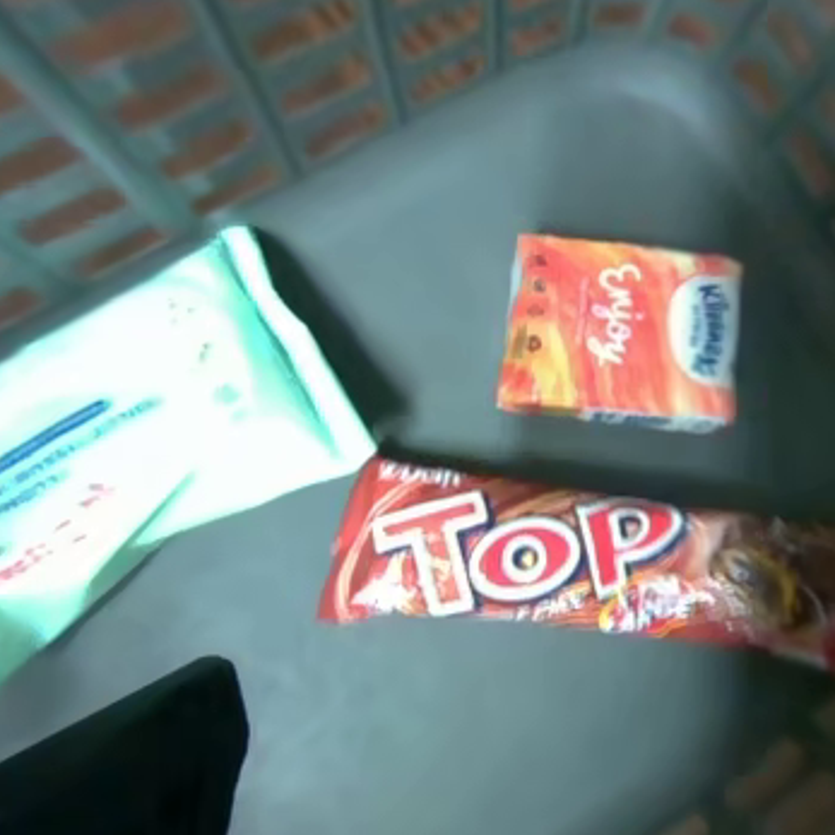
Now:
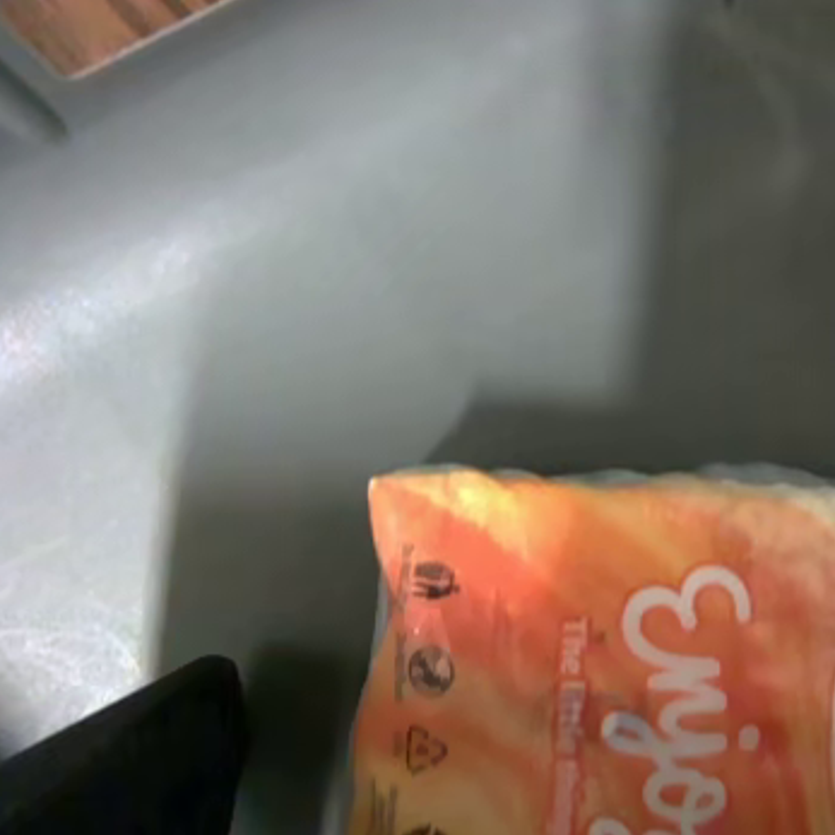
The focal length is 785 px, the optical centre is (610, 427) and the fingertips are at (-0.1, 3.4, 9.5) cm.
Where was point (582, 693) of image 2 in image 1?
[586, 297]
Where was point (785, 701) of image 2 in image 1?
[652, 305]
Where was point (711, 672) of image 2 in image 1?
[627, 293]
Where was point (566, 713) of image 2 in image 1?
[581, 303]
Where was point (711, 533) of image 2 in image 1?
[630, 255]
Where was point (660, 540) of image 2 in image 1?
[613, 255]
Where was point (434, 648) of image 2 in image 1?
[541, 279]
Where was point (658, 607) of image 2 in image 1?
[611, 274]
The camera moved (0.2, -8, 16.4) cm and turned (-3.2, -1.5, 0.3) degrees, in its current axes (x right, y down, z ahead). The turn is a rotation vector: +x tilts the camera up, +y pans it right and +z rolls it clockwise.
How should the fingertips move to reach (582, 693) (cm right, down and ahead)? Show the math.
Same point in image 1: (586, 297)
Lens distortion: small
Without the rotation = (586, 297) rotated by (3.2, 1.5, -0.3) degrees = (606, 252)
Disparity in y = 252 − 693 = -441 px
Pixels from centre = 252 − 427 = -175 px
Depth = (focal length × move down − pixels from centre × move ahead) ÷ disparity = (785 × (-8) − (-175) × 16.4) ÷ (-441) = (-6280 − (-2870)) ÷ (-441) = -3410 ÷ (-441) = 7.7 cm
Right of the camera = (x − centre x) × depth ÷ focal length = (582 − 610) × 7.7 ÷ 785 = -0.3 cm
Down from the camera = (y − centre y) × depth ÷ focal length = (693 − 427) × 7.7 ÷ 785 = 2.6 cm
From the fingertips = (right, down, depth) − fingertips = (-0.3, 2.6, 7.7) − (-0.1, 3.4, 9.5) = (-0.2, -0.8, -1.8) cm
Between the fingers? maybe
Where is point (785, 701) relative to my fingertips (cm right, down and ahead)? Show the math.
Same point in image 1: (652, 305)
Lens distortion: small
Without the rotation = (652, 305) rotated by (3.2, 1.5, -0.3) degrees = (672, 259)
Disparity in y = 259 − 701 = -442 px
Pixels from centre = 259 − 427 = -168 px
Depth = (focal length × move down − pixels from centre × move ahead) ÷ disparity = (785 × (-8) − (-168) × 16.4) ÷ (-442) = (-6280 − (-2755.2)) ÷ (-442) = -3524.8 ÷ (-442) = 8.0 cm
Right of the camera = (x − centre x) × depth ÷ focal length = (785 − 610) × 8.0 ÷ 785 = 1.8 cm
Down from the camera = (y − centre y) × depth ÷ focal length = (701 − 427) × 8.0 ÷ 785 = 2.8 cm
From the fingertips = (right, down, depth) − fingertips = (1.8, 2.8, 8.0) − (-0.1, 3.4, 9.5) = (1.9, -0.6, -1.5) cm
Between the fingers? maybe
